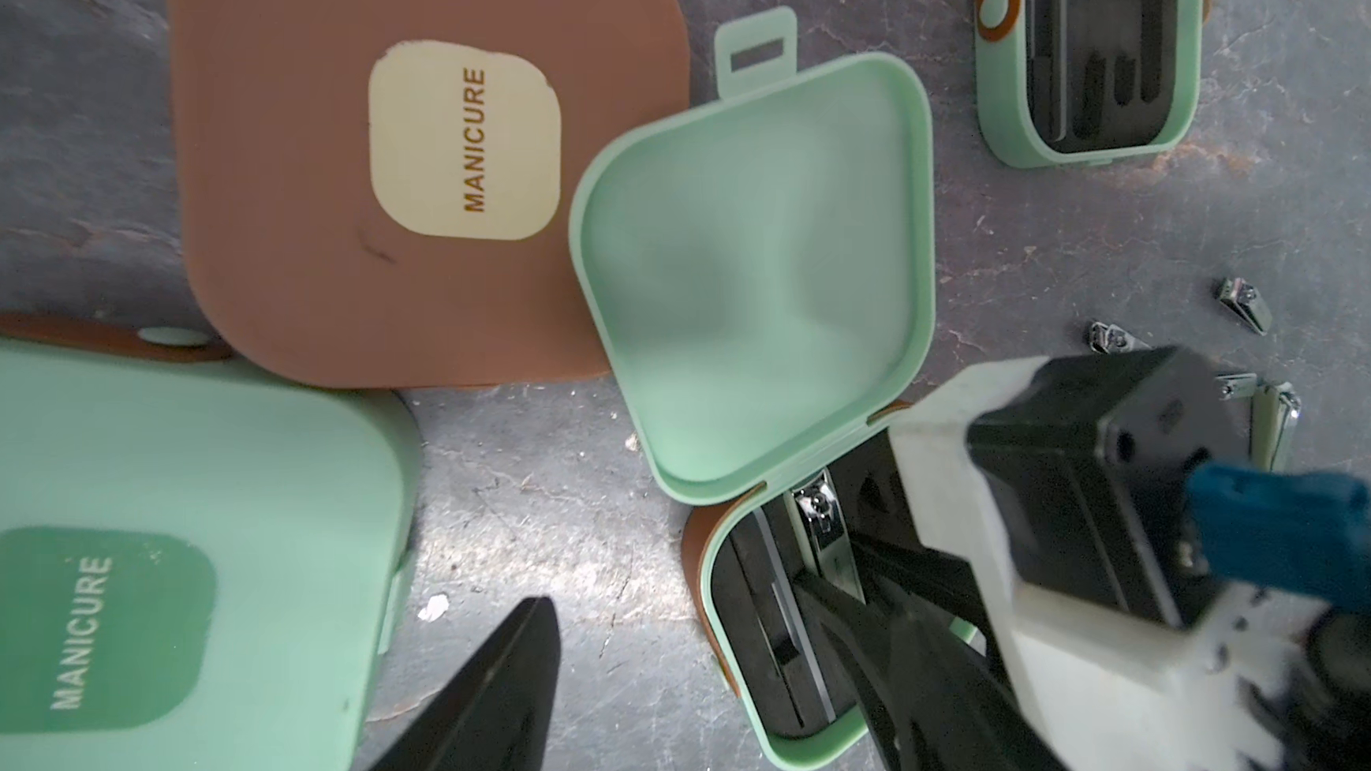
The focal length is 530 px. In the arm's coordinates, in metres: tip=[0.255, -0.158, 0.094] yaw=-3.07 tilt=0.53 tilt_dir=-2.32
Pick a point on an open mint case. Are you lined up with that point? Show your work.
Open mint case: at (760, 264)
Spot straight below the gripper: (617, 469)
Error right in the image: about 0.039 m
Error up in the image: about 0.061 m
Image right, in the arm's axes = (cos(yaw), sin(yaw)) = (cos(-3.07), sin(-3.07)) = (-0.997, -0.072)
Image up, in the arm's axes = (-sin(yaw), cos(yaw)) = (0.072, -0.997)
Move = error right * image right + error up * image up = 0.039 * (-0.997, -0.072) + 0.061 * (0.072, -0.997) = (-0.034, -0.064) m
New position = tip + move = (0.255, -0.158) + (-0.034, -0.064) = (0.221, -0.222) m
Distance to move = sqrt((-0.034)^2 + (-0.064)^2) = 0.072 m
Lined up (within 0.02 m)? 0.072 >= 0.02, so no
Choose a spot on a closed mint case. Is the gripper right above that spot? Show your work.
Closed mint case: at (161, 528)
Spot straight below the gripper: (617, 469)
Error right in the image: about -0.099 m
Error up in the image: about 0.011 m, ignoring height (the point only appears below the landing spot because of the viewpoint)
Image right, in the arm's axes = (cos(yaw), sin(yaw)) = (cos(-3.07), sin(-3.07)) = (-0.997, -0.072)
Image up, in the arm's axes = (-sin(yaw), cos(yaw)) = (0.072, -0.997)
Move = error right * image right + error up * image up = -0.099 * (-0.997, -0.072) + 0.011 * (0.072, -0.997) = (0.099, -0.004) m
New position = tip + move = (0.255, -0.158) + (0.099, -0.004) = (0.354, -0.162) m
Distance to move = sqrt(0.099^2 + (-0.004)^2) = 0.099 m
Lined up (within 0.02 m)? 0.099 >= 0.02, so no
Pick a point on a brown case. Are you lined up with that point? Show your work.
Brown case: at (324, 160)
Spot straight below the gripper: (617, 469)
Error right in the image: about -0.066 m
Error up in the image: about 0.082 m
Image right, in the arm's axes = (cos(yaw), sin(yaw)) = (cos(-3.07), sin(-3.07)) = (-0.997, -0.072)
Image up, in the arm's axes = (-sin(yaw), cos(yaw)) = (0.072, -0.997)
Move = error right * image right + error up * image up = -0.066 * (-0.997, -0.072) + 0.082 * (0.072, -0.997) = (0.072, -0.077) m
New position = tip + move = (0.255, -0.158) + (0.072, -0.077) = (0.327, -0.235) m
Distance to move = sqrt(0.072^2 + (-0.077)^2) = 0.105 m
Lined up (within 0.02 m)? 0.105 >= 0.02, so no
